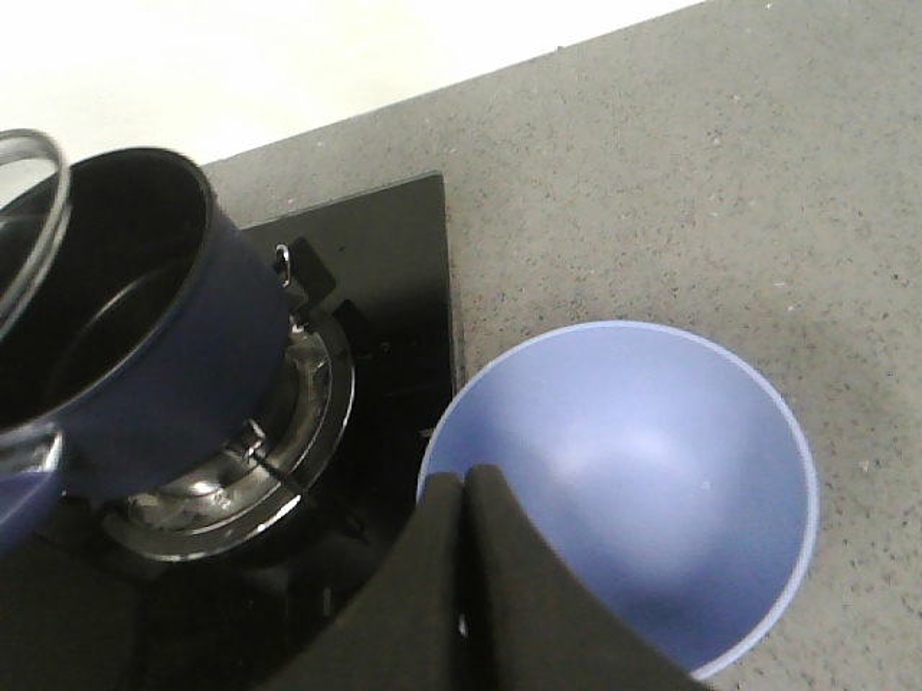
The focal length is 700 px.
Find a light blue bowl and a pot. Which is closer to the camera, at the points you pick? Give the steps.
Light blue bowl: pixel (651, 454), depth ≈ 33.4 cm
Pot: pixel (141, 259), depth ≈ 40.5 cm
Compare the depths: 33.4 < 40.5
Closer: light blue bowl
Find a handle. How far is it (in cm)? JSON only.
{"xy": [30, 461], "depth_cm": 28.6}
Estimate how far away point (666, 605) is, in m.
0.300
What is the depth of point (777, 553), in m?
0.251
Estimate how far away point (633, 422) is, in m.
0.338
